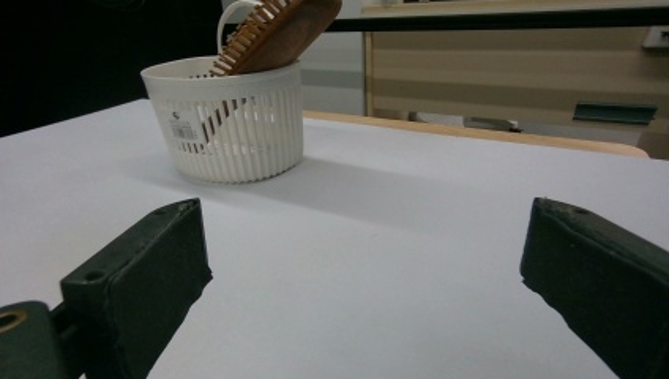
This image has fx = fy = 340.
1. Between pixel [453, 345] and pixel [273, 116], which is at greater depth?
pixel [273, 116]
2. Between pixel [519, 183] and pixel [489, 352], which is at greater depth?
pixel [519, 183]
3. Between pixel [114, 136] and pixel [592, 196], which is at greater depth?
pixel [114, 136]
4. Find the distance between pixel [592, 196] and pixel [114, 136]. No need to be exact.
My estimate is 22 inches.
